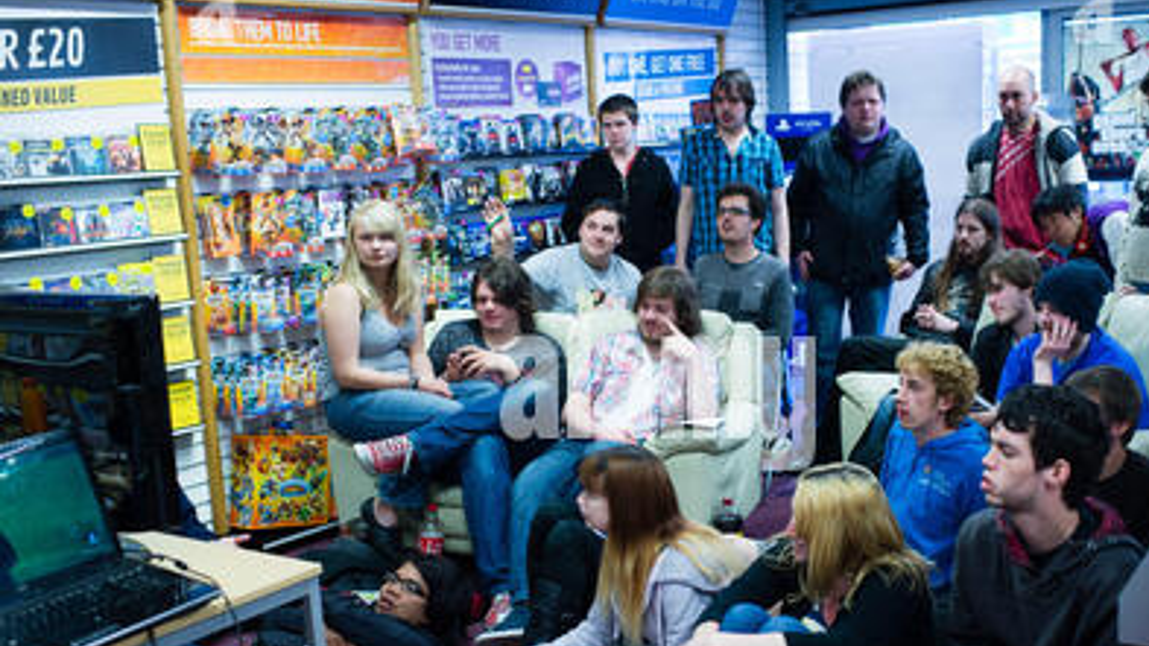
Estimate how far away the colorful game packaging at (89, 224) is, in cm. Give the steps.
Opposite edges: (91, 205), (91, 243)
True size ≈ 13.7 cm
Size in the image = 243 - 205 = 38 px
Focal length ≈ 1210 px
Depth = focal length × true size / size in the image = 1210 × 13.7 / 38 = 436.2 cm
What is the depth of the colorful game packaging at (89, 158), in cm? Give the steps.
Opposite edges: (68, 155), (106, 155)
True size ≈ 13.4 cm
Size in the image = 106 - 68 = 38 px
Depth = focal length × true size / size in the image = 1210 × 13.4 / 38 = 426.7 cm
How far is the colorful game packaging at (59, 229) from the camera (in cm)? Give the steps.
Opposite edges: (38, 227), (78, 227)
True size ≈ 14.0 cm
Size in the image = 78 - 38 = 40 px
Depth = focal length × true size / size in the image = 1210 × 14.0 / 40 = 423.5 cm
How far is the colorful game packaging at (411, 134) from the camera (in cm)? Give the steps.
Opposite edges: (413, 105), (413, 156)
True size ≈ 22.6 cm
Size in the image = 156 - 105 = 51 px
Depth = focal length × true size / size in the image = 1210 × 22.6 / 51 = 536.2 cm
